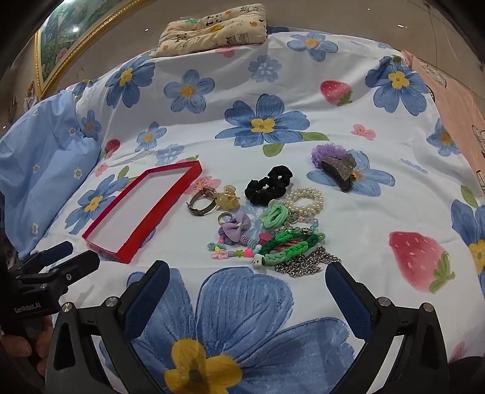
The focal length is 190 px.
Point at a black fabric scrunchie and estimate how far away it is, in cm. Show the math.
Pixel: (276, 181)
Edge pixels: (249, 200), (291, 172)
Size in pixels = √((291 − 249)² + (200 − 172)²) = 50 px
Real size ≈ 8.6 cm
Depth = focal length × real size / size in pixels = 190 × 8.6 / 50 = 32.7 cm
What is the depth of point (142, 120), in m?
0.592
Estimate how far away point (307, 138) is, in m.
0.458
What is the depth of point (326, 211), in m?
0.261
